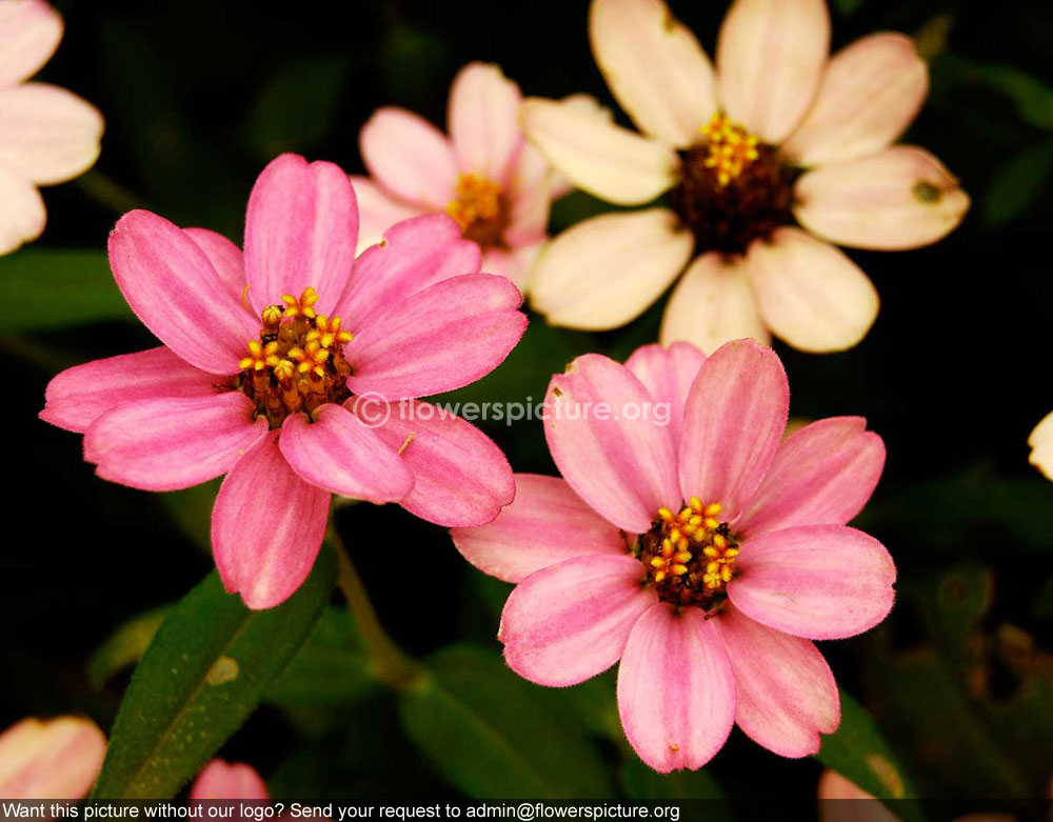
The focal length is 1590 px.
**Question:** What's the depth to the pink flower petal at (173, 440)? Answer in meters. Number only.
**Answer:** 0.16

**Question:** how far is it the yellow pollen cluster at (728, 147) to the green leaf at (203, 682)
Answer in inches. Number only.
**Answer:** 4

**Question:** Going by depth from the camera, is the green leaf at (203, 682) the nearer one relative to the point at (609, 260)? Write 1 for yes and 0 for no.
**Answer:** 1

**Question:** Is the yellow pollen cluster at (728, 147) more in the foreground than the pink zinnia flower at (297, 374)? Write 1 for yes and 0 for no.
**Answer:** 0

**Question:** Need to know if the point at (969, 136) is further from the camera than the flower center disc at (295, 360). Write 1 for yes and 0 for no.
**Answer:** 1

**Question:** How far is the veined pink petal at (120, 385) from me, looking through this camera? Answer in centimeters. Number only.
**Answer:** 17

